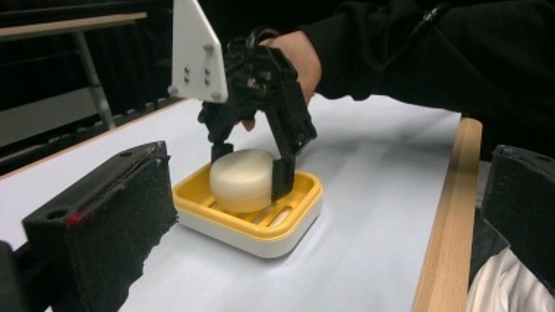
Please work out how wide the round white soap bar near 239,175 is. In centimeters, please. 5.5 cm
